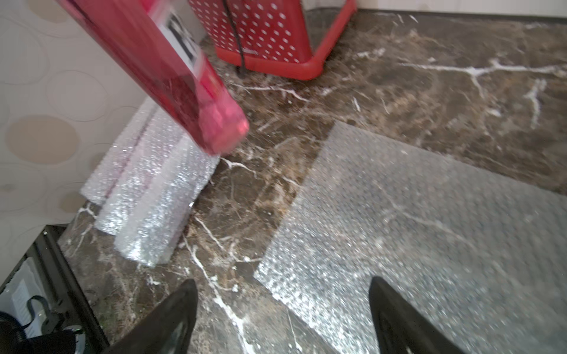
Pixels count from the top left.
Query: Tell me whether the hand should shift up or down, as the wrist camera sees it, to point at the bottle at (138, 30).
Result: up
Query: How far sideways must you move the gripper to be aligned with the bottle at (138, 30) (centimetres)? Digits only. Use signs: + is right.
Result: -9.0
Query: Checking: how far is the bottle at (138, 30) from my camera right now (centimetres)? Digits only.
Result: 12.2
